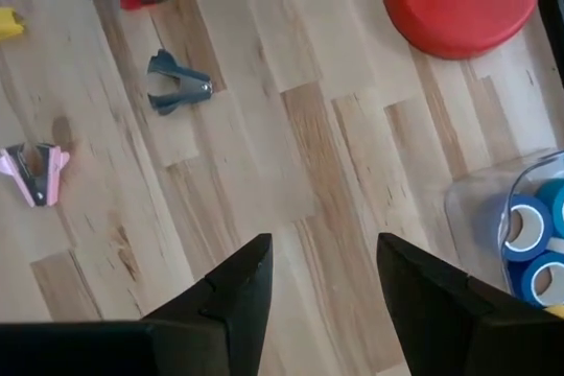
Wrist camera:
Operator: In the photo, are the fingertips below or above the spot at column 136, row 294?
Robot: In the photo, the fingertips are above the spot at column 136, row 294.
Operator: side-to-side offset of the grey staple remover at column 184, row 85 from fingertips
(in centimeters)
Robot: Seen from the wrist camera, the grey staple remover at column 184, row 85 is offset from the fingertips by 11.0 cm to the left.
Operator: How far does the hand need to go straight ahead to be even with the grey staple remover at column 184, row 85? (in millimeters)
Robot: Along where the gripper points, the separation between its tips and the grey staple remover at column 184, row 85 is 212 mm.
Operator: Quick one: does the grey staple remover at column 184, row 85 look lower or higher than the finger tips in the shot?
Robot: The grey staple remover at column 184, row 85 is higher in the shot.
